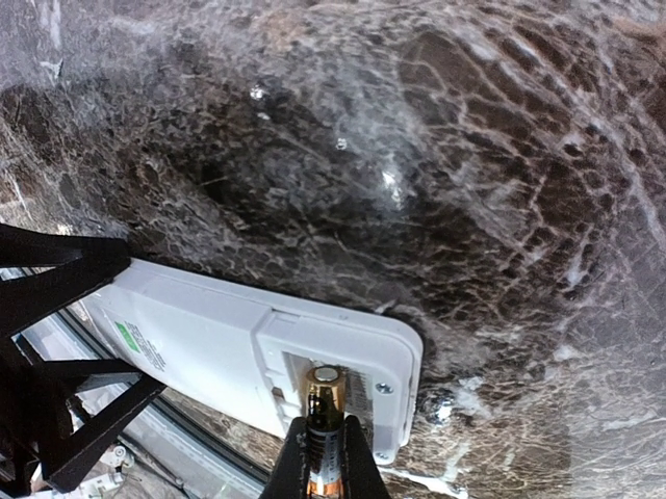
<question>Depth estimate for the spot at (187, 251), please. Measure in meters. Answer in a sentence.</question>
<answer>The range from the camera to the spot at (187, 251) is 0.098 meters.</answer>
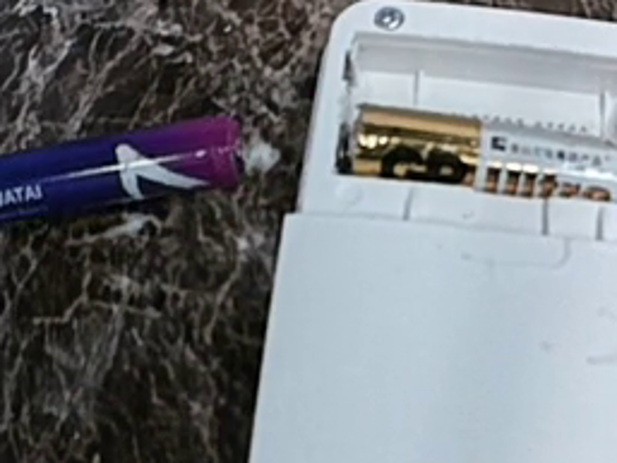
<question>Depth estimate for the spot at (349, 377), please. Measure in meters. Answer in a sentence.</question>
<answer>The range from the camera to the spot at (349, 377) is 0.090 meters.</answer>
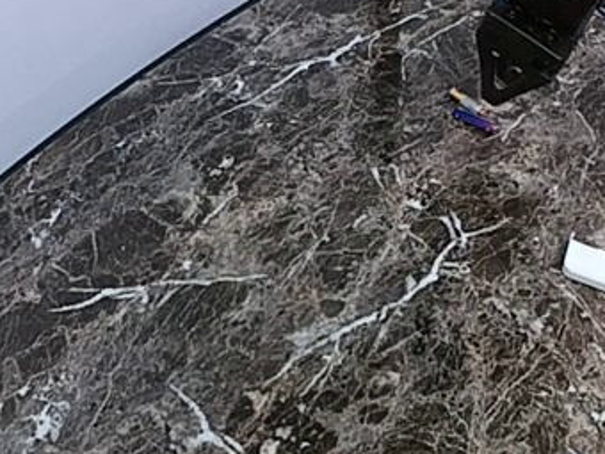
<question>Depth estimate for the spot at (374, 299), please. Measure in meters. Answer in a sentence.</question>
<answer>The range from the camera to the spot at (374, 299) is 0.428 meters.</answer>
